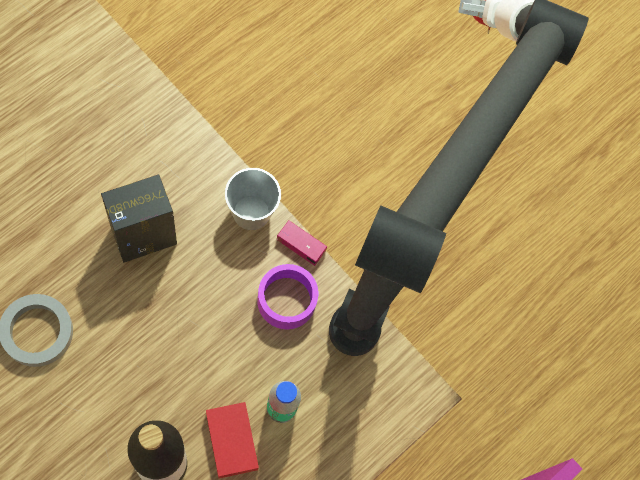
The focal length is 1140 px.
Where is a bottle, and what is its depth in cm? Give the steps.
Location: (157, 451)
Edge pixels: (127, 450), (184, 450)
Apparent span = 184 − 127 = 57 px
Physical span ≈ 7.6 cm
Distance = focal length × physical span ÷ apparent span = 1140 × 7.6 ÷ 57 = 152.0 cm
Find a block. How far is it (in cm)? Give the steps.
Location: (232, 440)
Edge pixels: (225, 406), (238, 473)
Apparent span = √((238 − 225)² + (473 − 406)²) = 68 px
Physical span ≈ 10.3 cm
Distance = focal length × physical span ÷ apparent span = 1140 × 10.3 ÷ 68 = 172.7 cm
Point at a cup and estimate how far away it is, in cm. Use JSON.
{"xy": [252, 197], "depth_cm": 186.1}
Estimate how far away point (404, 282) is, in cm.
105.1
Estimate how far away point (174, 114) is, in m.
1.90
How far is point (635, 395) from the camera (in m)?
2.69
